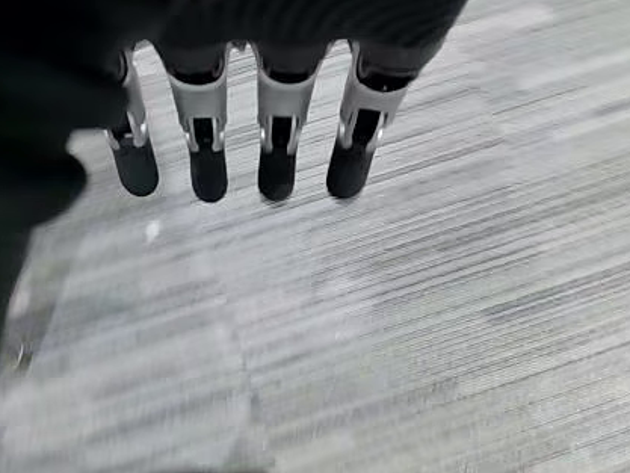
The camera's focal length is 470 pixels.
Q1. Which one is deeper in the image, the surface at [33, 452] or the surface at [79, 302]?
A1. the surface at [79, 302]

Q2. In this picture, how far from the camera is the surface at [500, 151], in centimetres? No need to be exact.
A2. 82cm

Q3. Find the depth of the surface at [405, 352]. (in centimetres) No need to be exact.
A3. 67cm

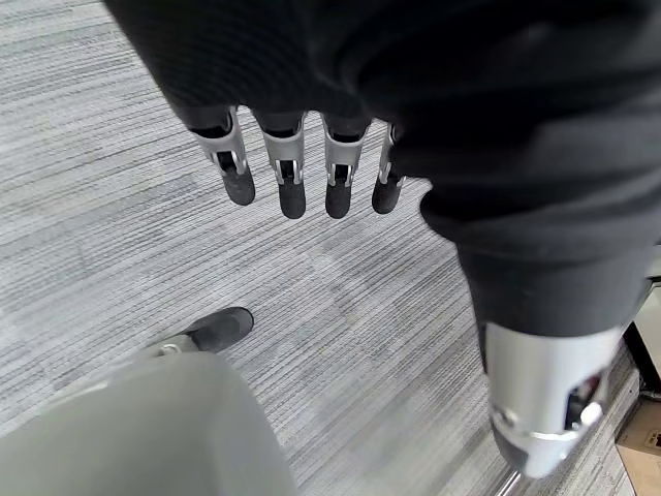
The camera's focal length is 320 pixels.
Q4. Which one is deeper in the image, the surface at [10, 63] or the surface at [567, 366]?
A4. the surface at [10, 63]

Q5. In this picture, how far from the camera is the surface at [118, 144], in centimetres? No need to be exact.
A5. 52cm

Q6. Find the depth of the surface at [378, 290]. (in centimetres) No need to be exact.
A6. 68cm

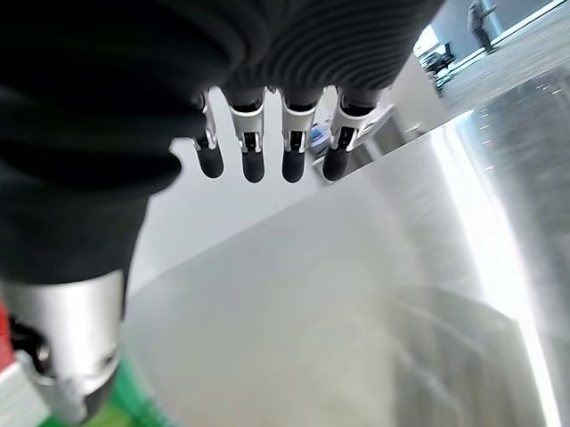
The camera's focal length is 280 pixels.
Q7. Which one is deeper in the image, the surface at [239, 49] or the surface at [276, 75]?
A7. the surface at [276, 75]

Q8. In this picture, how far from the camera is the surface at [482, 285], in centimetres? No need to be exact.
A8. 19cm

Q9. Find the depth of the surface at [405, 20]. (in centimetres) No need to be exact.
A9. 6cm

